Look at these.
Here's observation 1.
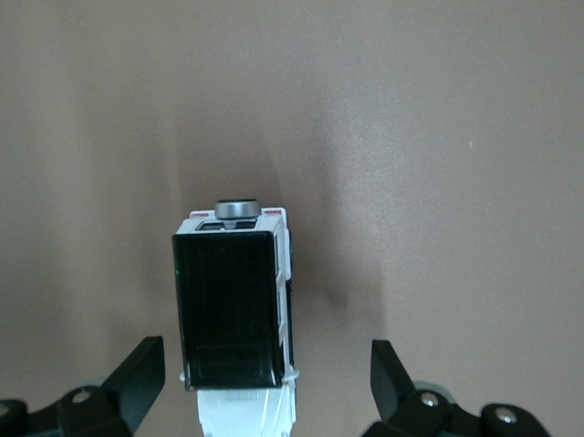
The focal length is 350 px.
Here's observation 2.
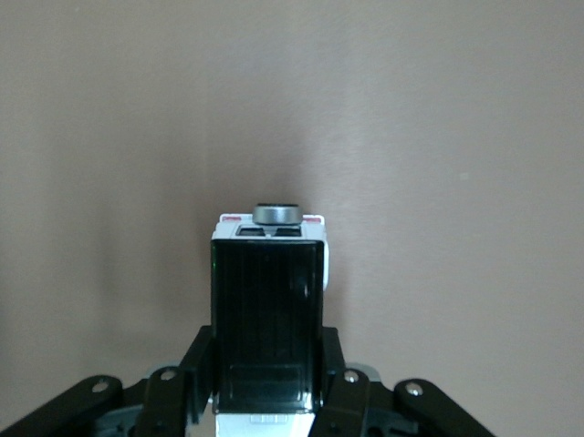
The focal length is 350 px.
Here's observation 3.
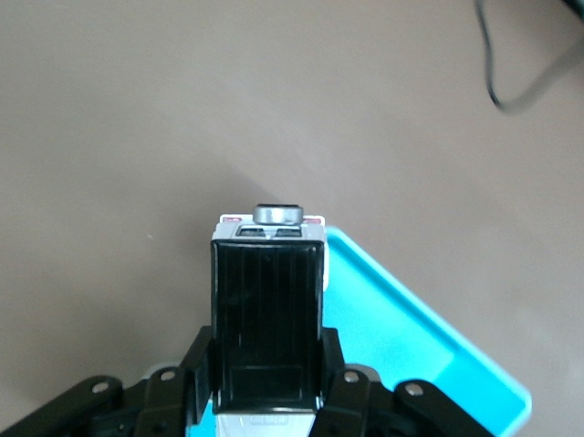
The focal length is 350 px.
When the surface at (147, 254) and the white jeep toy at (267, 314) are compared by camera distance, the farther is the surface at (147, 254).
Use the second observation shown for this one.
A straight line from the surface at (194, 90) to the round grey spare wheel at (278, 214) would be 84 millimetres long.
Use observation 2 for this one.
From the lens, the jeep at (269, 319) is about 134 millimetres away.
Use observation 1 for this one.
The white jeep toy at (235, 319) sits 137 millimetres from the camera.
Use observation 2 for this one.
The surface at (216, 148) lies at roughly 180 millimetres from the camera.
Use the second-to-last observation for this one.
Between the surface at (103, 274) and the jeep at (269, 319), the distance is 104 millimetres.
